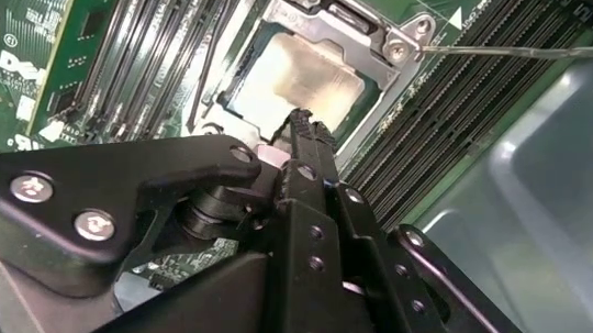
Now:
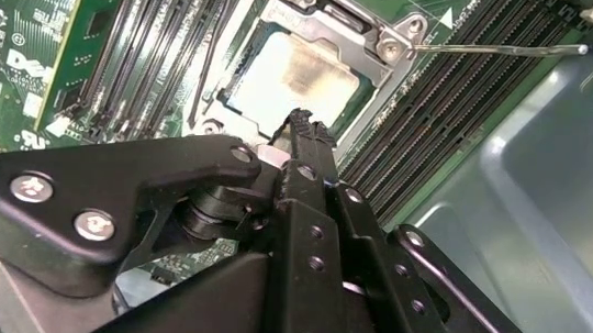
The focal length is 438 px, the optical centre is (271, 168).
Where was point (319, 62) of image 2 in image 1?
[322, 63]
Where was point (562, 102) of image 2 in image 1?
[576, 106]
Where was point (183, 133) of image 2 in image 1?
[182, 135]
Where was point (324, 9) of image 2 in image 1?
[329, 9]
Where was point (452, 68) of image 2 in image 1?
[461, 70]
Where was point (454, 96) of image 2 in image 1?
[462, 99]
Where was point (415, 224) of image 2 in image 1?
[419, 228]
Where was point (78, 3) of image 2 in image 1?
[71, 3]
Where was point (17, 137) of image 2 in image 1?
[10, 142]
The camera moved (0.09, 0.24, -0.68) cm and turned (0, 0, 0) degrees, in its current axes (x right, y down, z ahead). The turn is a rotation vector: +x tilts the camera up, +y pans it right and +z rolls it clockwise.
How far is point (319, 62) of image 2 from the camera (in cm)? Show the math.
Match in image 1: (322, 63)
Lens distortion: small
Without the rotation = (322, 63) rotated by (0, 0, 0) degrees = (322, 63)
Disparity in x = 322 - 319 = 3 px, too small to triangulate
Depth: about 17.7 cm
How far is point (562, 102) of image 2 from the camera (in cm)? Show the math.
Match in image 1: (576, 106)
Lens distortion: small
Without the rotation = (576, 106) rotated by (0, 0, 0) degrees = (576, 106)
Disparity in x = 576 - 562 = 14 px
Pixels from centre = 576 - 271 = 305 px
Depth = (focal length * move right - pixels from centre * move ahead) / disparity = (438 * 0.09 - 305 * (-0.68)) / 14 = (39.42 - (-207.4)) / 14 = 246.82 / 14 = 17.6 cm
